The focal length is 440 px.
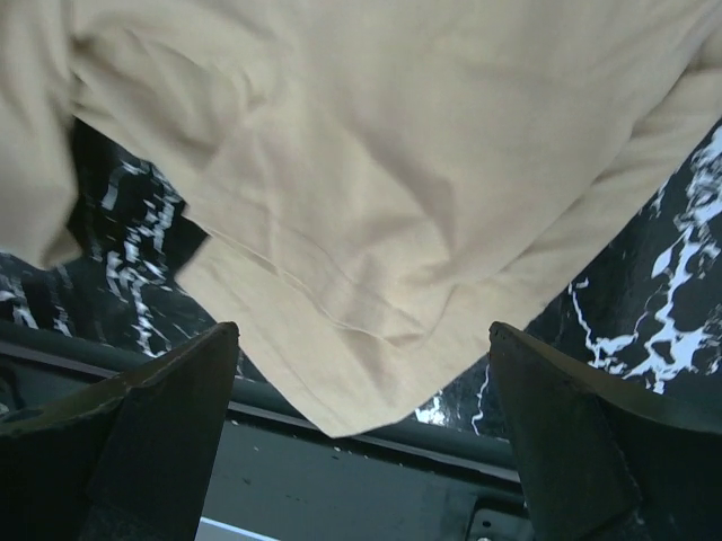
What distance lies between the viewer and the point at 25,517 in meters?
0.06

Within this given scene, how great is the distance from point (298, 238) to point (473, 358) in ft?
0.44

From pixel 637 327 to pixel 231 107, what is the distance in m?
0.27

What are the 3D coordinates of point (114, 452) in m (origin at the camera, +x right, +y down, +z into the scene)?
(-0.044, 0.031, 0.077)

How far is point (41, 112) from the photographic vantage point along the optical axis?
10.32 inches

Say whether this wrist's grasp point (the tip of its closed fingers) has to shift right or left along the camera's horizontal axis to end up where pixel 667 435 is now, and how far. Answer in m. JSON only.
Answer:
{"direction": "right", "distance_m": 0.044}

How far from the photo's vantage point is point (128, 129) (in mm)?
265

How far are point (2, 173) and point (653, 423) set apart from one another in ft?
1.20

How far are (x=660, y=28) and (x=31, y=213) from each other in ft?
1.24

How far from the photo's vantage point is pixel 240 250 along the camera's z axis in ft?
0.85

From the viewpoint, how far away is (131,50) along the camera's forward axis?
0.843ft

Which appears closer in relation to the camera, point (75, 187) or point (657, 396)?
point (657, 396)

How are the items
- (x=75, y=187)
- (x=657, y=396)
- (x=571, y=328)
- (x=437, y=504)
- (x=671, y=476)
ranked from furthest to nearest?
(x=437, y=504)
(x=75, y=187)
(x=571, y=328)
(x=657, y=396)
(x=671, y=476)

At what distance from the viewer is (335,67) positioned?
0.24 m

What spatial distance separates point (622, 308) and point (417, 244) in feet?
0.40

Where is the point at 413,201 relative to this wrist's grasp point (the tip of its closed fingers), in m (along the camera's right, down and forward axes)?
(0.029, -0.062, 0.104)

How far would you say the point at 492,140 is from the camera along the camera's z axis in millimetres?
227

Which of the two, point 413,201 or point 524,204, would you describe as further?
point 413,201

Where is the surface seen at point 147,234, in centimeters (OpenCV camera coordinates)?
(-15.3, -2.8, 30.7)

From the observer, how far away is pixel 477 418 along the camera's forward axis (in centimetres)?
29.8

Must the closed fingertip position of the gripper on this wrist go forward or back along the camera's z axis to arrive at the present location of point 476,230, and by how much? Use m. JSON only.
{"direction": "forward", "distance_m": 0.097}

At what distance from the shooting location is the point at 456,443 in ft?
1.04

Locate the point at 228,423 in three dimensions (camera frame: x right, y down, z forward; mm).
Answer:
(-110, 119, 353)

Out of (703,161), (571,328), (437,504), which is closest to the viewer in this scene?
(703,161)

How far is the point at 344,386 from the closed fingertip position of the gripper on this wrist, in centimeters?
17.2

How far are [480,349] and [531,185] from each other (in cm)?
10.7

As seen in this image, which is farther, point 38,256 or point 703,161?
point 38,256
